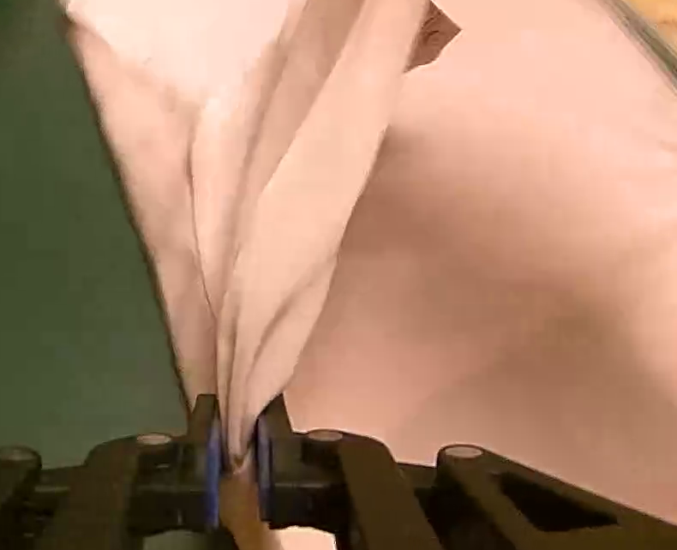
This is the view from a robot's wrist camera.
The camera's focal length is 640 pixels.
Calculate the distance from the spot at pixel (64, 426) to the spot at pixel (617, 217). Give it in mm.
297
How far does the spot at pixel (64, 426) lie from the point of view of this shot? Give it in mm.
220
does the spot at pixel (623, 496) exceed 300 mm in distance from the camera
no
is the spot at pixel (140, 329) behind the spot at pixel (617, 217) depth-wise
no
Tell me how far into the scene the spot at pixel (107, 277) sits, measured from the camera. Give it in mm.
266
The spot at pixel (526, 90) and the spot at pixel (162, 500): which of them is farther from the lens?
spot at pixel (526, 90)
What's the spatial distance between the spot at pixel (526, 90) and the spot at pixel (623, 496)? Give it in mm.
276
